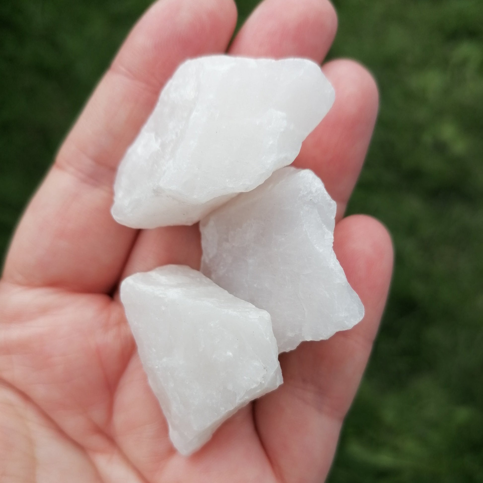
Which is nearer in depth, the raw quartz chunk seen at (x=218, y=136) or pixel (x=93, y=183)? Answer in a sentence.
The nearer to the camera, of the raw quartz chunk seen at (x=218, y=136) and pixel (x=93, y=183), is the raw quartz chunk seen at (x=218, y=136).

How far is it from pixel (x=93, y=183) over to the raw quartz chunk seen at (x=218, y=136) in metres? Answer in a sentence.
Measured in 3D, the distance from pixel (x=93, y=183) to the raw quartz chunk seen at (x=218, y=136) is 0.040 m.

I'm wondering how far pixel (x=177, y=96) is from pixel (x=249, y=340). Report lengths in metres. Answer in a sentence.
The distance of pixel (x=249, y=340) from pixel (x=177, y=96) is about 0.054 m.

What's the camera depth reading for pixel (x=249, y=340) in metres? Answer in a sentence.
The photo places pixel (x=249, y=340) at a depth of 0.163 m.

